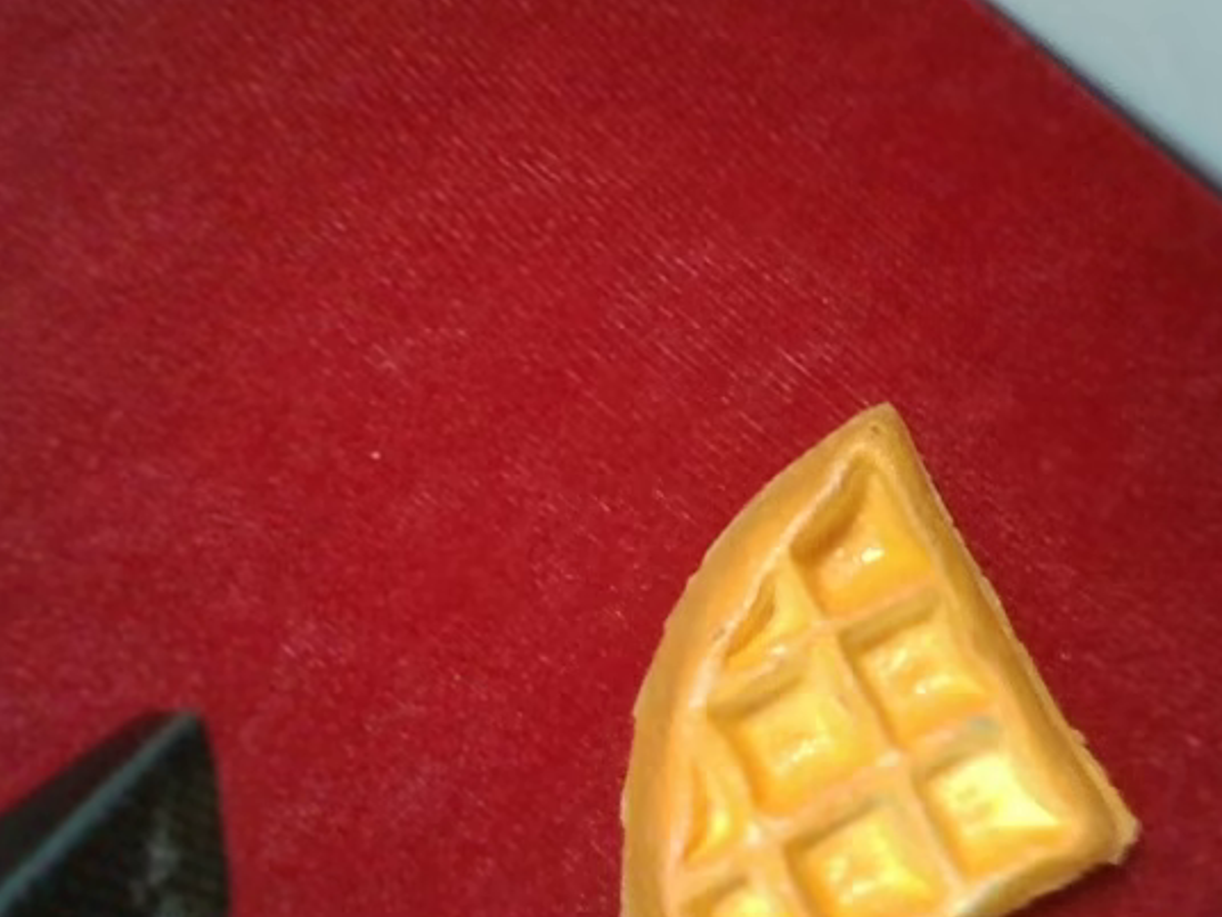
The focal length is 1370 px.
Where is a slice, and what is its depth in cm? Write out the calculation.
Pixel: (860, 781)
Endpoints: (625, 848), (1009, 625)
Span in pixels = sqrt((1009 - 625)^2 + (848 - 625)^2) = 444 px
Actual span ≈ 7.1 cm
Depth = focal length * actual span / span in pixels = 1370 * 7.1 / 444 = 21.9 cm
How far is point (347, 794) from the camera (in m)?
0.240
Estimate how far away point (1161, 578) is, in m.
0.250
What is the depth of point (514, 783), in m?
0.241
